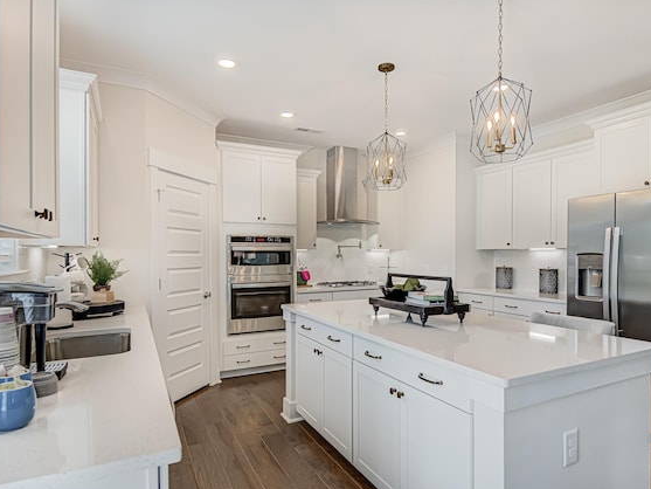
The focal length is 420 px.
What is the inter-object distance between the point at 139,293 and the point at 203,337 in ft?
3.05

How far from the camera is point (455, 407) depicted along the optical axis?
5.40 ft

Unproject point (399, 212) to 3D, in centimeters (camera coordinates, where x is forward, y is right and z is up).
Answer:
(591, 106, 46)

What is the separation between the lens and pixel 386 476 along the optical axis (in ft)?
6.88

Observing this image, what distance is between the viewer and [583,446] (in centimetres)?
162

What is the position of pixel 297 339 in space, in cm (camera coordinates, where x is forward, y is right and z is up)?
(316, -21, -72)

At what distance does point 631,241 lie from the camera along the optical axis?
293 centimetres

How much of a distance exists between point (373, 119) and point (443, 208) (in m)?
1.47

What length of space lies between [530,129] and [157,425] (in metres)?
4.45

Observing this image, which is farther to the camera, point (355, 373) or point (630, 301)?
point (630, 301)

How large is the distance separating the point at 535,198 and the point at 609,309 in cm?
162

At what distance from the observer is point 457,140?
4.95 meters

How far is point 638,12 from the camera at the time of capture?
237 cm

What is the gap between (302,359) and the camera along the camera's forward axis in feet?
10.1

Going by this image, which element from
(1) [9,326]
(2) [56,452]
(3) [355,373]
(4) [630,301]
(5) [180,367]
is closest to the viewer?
(2) [56,452]

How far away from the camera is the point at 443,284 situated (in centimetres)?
520

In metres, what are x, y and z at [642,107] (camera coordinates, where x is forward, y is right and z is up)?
(3.09, 2.43, 1.05)

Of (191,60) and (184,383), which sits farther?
(184,383)

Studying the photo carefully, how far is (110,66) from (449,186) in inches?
145

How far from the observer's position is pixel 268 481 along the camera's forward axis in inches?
95.6

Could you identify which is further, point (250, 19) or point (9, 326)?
point (250, 19)

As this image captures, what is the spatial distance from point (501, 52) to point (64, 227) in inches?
117

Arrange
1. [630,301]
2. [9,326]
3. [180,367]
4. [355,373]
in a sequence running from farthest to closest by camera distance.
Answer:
[180,367] → [630,301] → [355,373] → [9,326]
